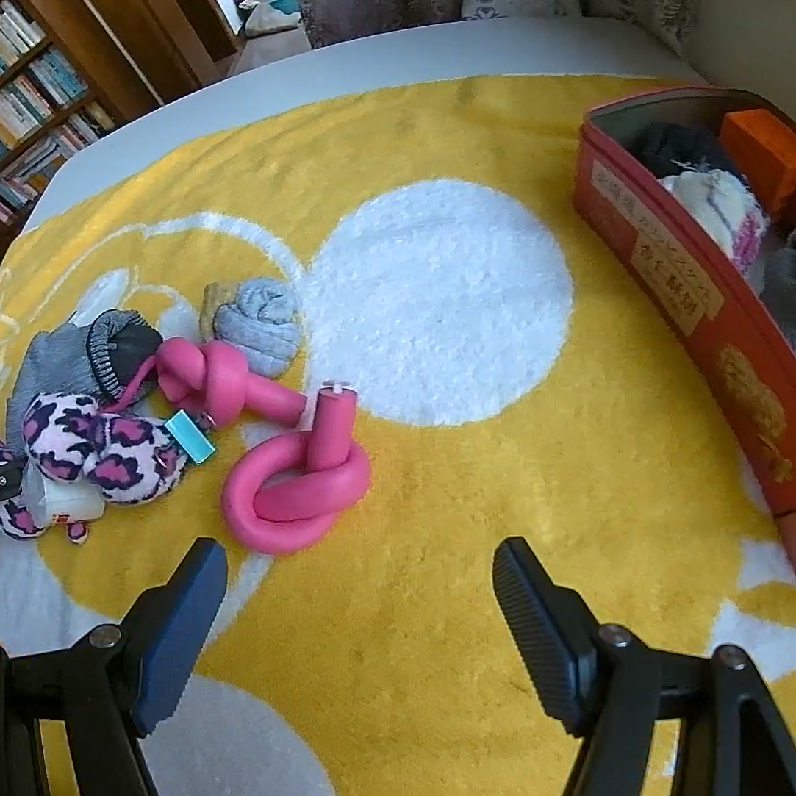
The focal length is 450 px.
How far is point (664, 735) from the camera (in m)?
0.114
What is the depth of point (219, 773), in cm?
15.4
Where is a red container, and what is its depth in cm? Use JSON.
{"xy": [744, 373], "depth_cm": 12.9}
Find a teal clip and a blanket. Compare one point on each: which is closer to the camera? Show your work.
Teal clip: pixel (193, 442), depth ~ 20.0 cm
Blanket: pixel (361, 725), depth ~ 15.1 cm
Compare the depths: 15.1 < 20.0
Closer to the camera: blanket
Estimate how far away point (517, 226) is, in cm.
21.3
